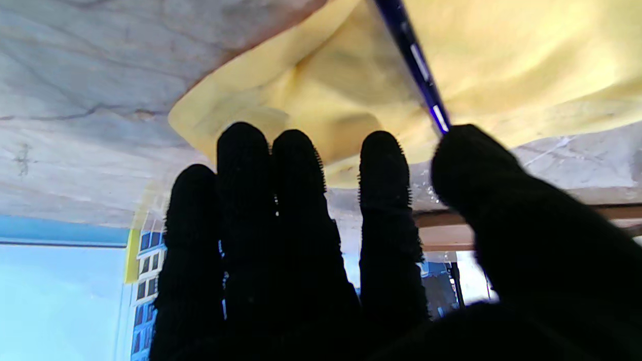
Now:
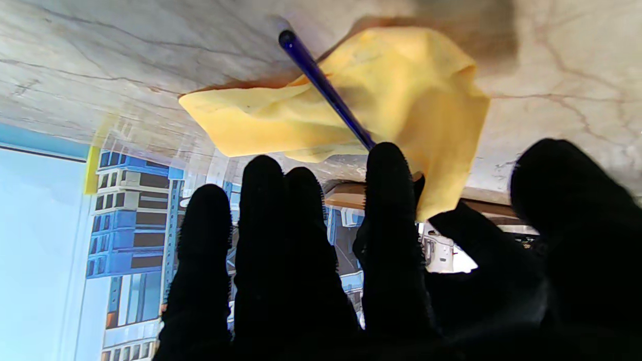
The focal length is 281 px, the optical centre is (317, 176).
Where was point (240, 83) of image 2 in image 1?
[237, 51]
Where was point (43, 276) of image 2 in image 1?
out of view
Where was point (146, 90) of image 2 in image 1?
[134, 120]
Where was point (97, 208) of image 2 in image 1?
[139, 296]
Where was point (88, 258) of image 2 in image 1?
[131, 359]
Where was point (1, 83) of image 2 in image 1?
[0, 160]
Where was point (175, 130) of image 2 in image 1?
hidden
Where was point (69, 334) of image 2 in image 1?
out of view
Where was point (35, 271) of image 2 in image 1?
out of view
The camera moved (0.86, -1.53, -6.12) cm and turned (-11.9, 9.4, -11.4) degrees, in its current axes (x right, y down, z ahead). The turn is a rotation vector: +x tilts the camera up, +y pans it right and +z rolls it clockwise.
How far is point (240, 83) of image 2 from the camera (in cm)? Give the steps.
Same point in image 1: (237, 51)
Lens distortion: small
Corrected for the turn = (237, 51) rotated by (11.9, -9.4, 11.4) degrees = (208, -60)
Parallax in y = -60 - 83 = -143 px
Pixels from centre = -60 - 176 = -236 px
Depth = (focal length × move down - pixels from centre × move ahead) / parallax = (281 × (-1.53) - (-236) × (-6.12)) / (-143) = (-429.93 - 1444.32) / (-143) = -1874.25 / (-143) = 13.1 cm
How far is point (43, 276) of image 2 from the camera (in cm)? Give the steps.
Same point in image 1: out of view, so can't triangulate
Estimated depth ≈ 32.8 cm
